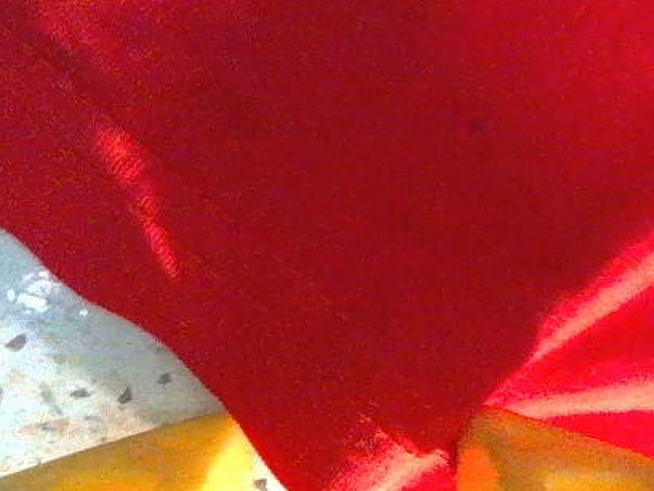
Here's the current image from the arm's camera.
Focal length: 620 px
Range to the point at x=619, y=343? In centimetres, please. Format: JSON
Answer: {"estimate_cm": 8.9}
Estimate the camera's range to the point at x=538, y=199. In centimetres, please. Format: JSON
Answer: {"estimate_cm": 8.2}
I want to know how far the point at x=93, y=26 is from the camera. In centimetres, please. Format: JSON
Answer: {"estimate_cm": 7.3}
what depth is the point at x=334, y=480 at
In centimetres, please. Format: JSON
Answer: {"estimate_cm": 8.6}
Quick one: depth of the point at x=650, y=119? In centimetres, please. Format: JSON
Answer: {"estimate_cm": 8.0}
